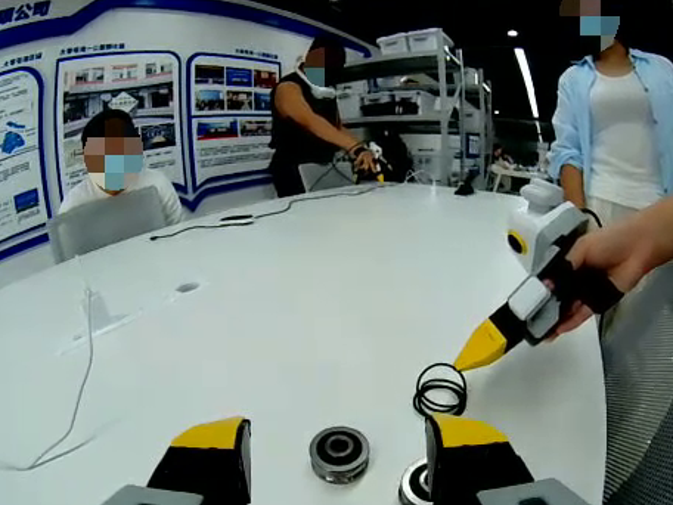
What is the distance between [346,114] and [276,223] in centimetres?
216.8

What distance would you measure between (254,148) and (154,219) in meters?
1.768

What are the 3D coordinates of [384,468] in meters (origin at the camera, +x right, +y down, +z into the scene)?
(0.035, 0.152, 0.182)

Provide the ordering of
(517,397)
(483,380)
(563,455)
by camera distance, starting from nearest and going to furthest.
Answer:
(563,455) → (517,397) → (483,380)

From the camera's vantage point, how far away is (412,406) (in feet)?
0.785

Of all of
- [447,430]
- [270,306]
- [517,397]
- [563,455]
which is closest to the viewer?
[447,430]

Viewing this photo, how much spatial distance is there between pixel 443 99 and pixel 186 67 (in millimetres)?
1913

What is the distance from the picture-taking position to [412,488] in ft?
0.483

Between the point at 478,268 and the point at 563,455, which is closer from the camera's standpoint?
the point at 563,455

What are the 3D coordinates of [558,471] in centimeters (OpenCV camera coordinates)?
(16.9, 16.0, 14.5)

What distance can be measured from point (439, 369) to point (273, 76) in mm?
2907

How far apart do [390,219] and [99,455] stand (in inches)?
33.92

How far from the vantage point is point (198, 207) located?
7.397 feet

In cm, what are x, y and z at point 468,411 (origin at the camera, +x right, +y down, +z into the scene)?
(11.4, 13.4, 22.6)

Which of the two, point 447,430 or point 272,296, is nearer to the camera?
point 447,430

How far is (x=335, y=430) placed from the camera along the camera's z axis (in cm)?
19.8

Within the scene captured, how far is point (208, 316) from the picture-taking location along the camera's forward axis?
39.9cm

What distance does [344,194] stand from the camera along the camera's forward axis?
1.386 m

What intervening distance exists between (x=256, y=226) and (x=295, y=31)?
2.714m

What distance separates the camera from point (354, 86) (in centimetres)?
303.0

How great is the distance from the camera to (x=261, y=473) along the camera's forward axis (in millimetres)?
179

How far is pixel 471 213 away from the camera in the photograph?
993 millimetres

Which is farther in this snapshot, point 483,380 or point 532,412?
point 483,380
